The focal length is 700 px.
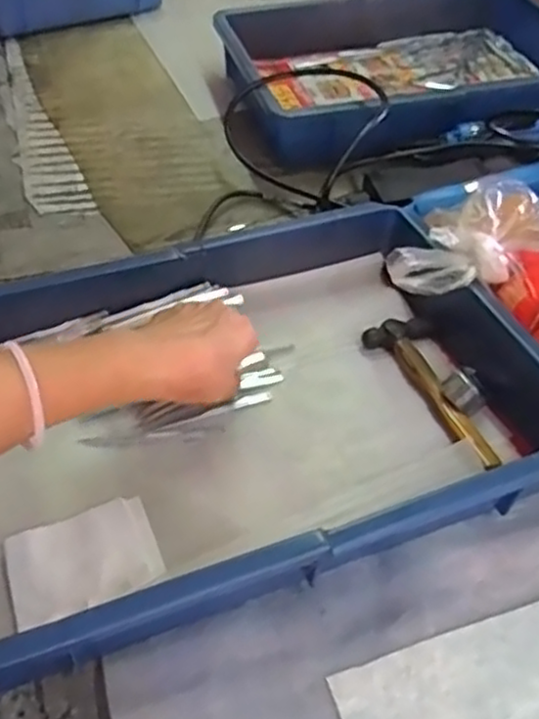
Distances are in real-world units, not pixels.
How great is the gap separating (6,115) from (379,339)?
577mm

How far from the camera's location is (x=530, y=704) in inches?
16.29

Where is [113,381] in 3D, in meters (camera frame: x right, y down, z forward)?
(-0.090, 0.013, 0.404)

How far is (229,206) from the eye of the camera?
28.94 inches

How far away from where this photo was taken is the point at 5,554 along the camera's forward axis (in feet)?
1.469

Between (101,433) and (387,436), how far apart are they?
0.714 feet

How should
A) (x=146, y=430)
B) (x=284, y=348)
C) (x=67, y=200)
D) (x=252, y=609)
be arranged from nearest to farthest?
1. (x=252, y=609)
2. (x=146, y=430)
3. (x=284, y=348)
4. (x=67, y=200)

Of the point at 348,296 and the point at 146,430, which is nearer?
the point at 146,430

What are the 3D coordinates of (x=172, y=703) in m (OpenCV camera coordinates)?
(-0.055, 0.194, 0.396)

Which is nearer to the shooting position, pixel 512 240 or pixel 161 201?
pixel 512 240

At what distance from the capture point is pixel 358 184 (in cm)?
74.9

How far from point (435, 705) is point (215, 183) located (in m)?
0.567

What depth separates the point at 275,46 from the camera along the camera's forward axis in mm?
951

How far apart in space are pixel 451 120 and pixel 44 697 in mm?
714

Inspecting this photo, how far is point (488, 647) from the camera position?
435 millimetres

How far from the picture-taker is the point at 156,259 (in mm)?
563

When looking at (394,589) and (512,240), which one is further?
(512,240)

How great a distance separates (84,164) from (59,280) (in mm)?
309

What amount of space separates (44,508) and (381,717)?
250mm

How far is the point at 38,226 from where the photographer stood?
0.711 m

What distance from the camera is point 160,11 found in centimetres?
114.4

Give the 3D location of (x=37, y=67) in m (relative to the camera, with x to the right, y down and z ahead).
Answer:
(-0.323, -0.408, 0.959)

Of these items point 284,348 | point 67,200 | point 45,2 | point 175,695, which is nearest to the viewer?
point 175,695
